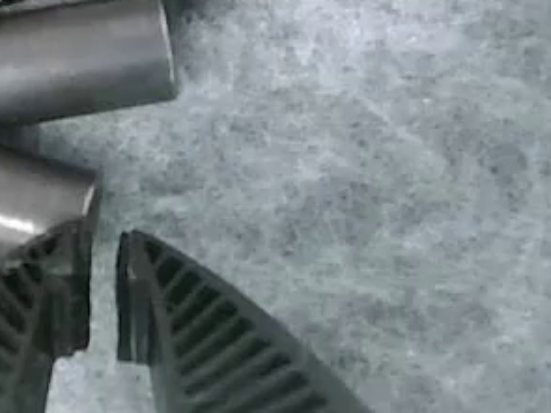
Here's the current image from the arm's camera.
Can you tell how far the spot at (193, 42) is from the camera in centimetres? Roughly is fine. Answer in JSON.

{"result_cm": 14}

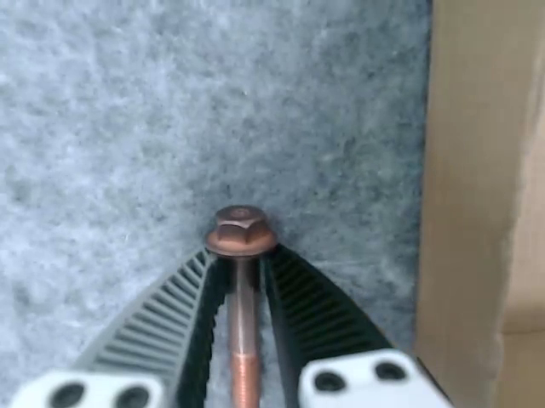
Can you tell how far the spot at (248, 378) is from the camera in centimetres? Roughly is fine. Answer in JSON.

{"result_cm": 12}

